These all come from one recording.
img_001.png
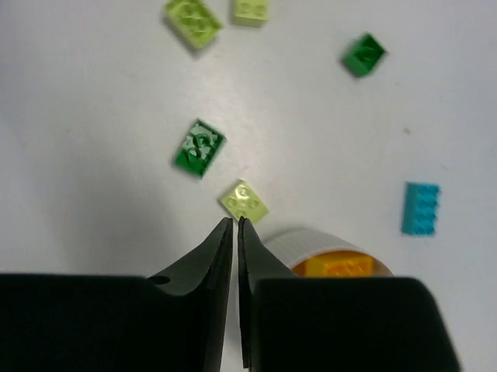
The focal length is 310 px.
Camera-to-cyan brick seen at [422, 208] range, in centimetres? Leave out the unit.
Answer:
35.7
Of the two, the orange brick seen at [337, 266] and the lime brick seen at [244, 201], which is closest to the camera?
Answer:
orange brick
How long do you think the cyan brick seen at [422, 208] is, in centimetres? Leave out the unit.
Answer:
6.2
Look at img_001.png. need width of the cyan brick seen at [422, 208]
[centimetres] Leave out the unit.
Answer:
3.7
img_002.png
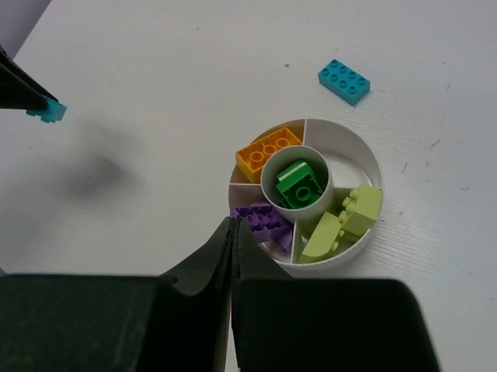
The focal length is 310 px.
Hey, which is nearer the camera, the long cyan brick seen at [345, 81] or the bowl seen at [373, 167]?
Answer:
bowl
